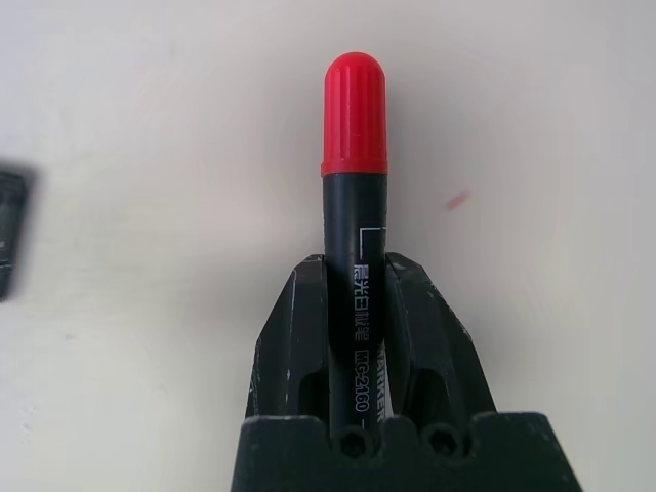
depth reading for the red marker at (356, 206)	11.2 cm
